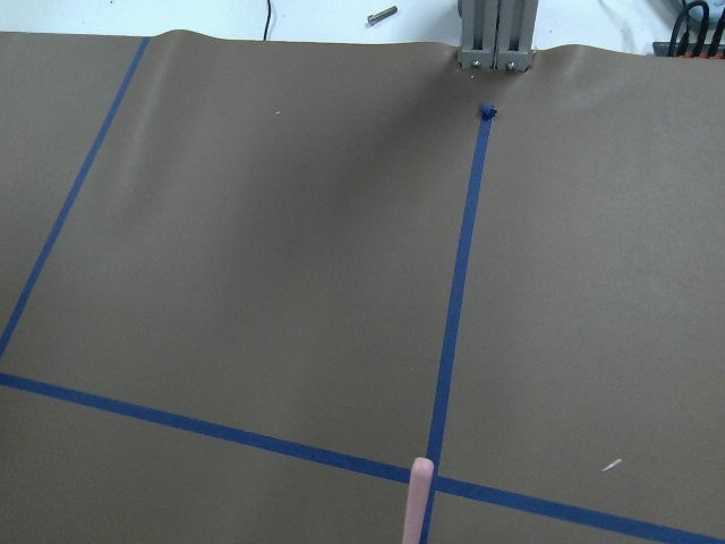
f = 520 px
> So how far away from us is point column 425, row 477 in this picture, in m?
0.372 m
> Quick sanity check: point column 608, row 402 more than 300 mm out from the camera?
yes
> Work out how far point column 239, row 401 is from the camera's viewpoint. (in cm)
41.9 cm
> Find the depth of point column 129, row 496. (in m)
0.405 m
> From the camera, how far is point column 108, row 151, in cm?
54.8 cm
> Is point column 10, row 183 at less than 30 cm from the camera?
no
